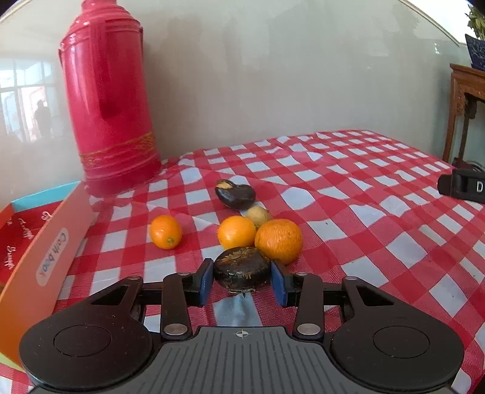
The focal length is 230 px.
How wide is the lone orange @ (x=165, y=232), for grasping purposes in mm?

34

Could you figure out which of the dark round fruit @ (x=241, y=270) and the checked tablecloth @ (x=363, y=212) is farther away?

checked tablecloth

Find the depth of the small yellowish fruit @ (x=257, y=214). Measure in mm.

208

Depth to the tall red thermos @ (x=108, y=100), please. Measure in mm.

253

